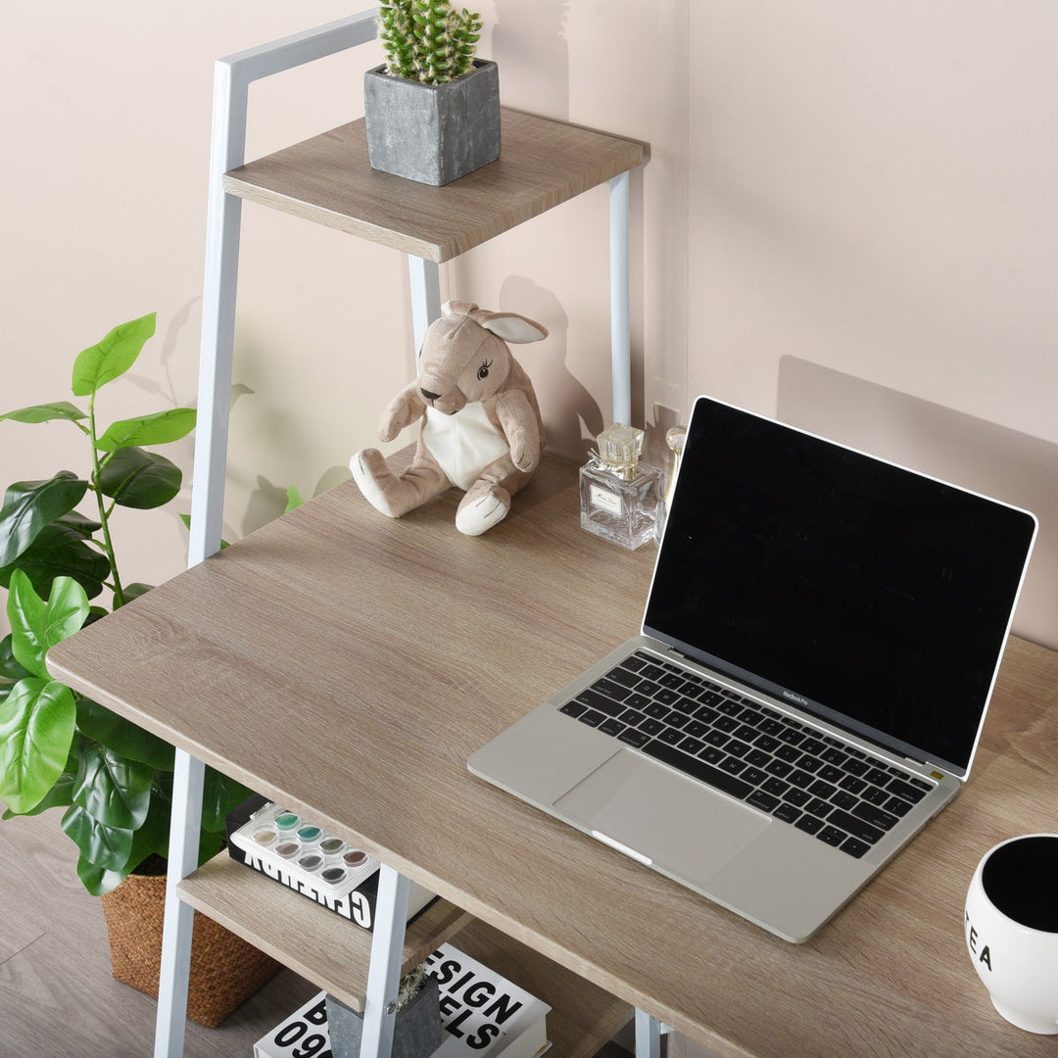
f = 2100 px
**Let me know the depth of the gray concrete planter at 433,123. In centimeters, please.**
Around 161.7 cm

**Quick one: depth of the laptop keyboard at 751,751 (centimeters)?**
Around 155.0 cm

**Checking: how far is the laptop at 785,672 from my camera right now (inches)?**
Around 62.8 in

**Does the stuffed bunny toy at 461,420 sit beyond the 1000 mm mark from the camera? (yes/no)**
Yes

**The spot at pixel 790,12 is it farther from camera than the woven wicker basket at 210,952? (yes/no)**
No

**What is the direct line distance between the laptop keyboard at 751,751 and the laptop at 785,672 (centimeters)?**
Around 7.7 cm

